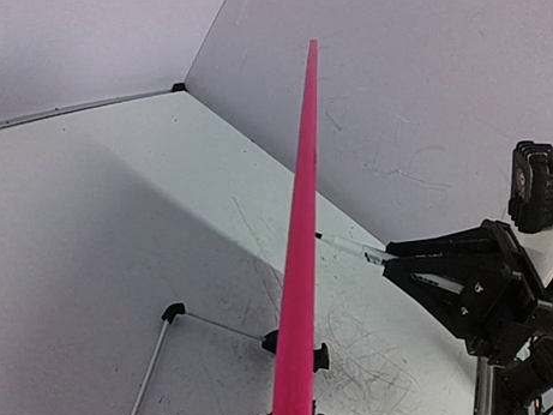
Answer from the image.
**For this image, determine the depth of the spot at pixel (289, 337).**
7.7 cm

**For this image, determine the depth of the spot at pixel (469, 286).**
24.9 cm

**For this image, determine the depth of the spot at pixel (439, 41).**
57.8 cm

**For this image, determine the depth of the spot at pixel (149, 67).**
67.6 cm

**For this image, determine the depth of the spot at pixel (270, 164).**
70.2 cm

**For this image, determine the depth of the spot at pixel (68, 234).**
38.3 cm

